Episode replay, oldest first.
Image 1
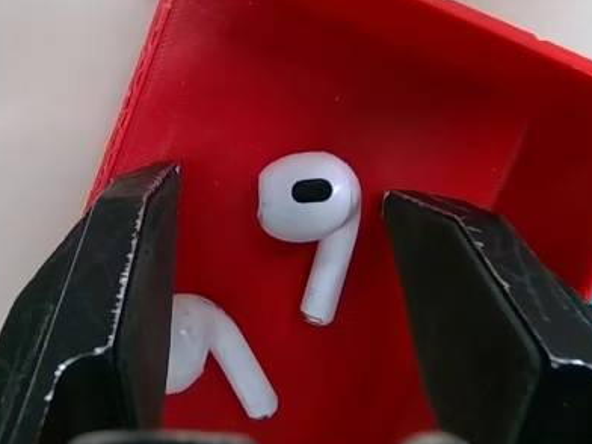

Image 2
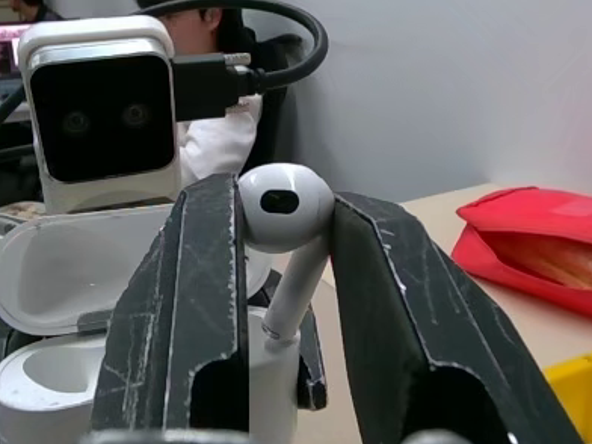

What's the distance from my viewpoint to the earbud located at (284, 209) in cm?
9.6cm.
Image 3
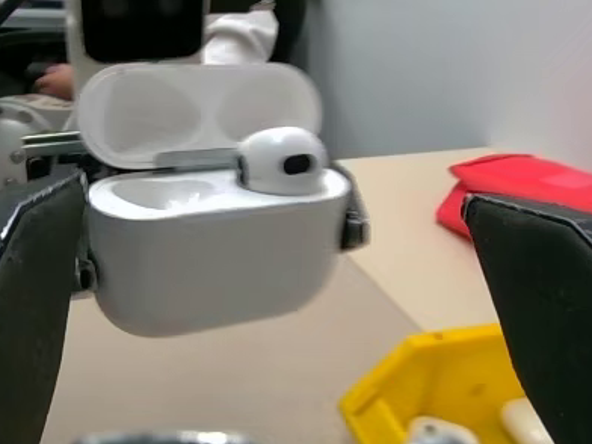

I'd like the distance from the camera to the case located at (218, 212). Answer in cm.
11.8cm.
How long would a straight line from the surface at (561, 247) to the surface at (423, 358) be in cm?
27.3cm.
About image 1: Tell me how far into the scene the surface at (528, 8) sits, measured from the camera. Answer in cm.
11.6cm.
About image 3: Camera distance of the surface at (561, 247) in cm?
8.0cm.
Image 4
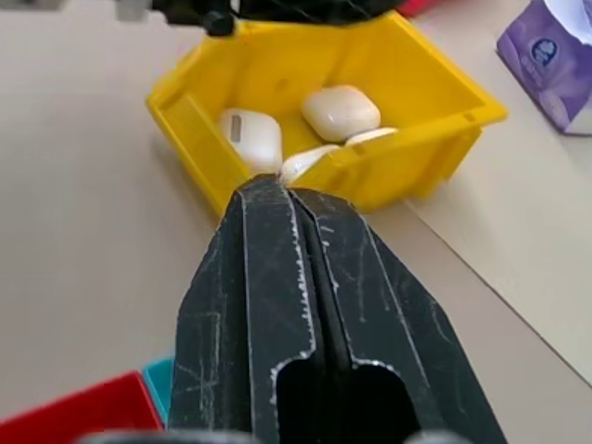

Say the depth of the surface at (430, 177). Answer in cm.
35.6cm.
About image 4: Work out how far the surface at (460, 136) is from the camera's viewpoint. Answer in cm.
33.6cm.
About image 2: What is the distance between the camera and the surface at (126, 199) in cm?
16.1cm.
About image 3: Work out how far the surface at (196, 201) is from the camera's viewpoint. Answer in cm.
12.2cm.
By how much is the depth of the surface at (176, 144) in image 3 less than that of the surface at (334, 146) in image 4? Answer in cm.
23.4cm.
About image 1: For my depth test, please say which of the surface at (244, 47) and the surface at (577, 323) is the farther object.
The surface at (244, 47).
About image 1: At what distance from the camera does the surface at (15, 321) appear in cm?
6.1cm.
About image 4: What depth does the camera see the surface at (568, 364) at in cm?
33.6cm.
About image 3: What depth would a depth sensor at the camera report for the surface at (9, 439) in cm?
6.6cm.
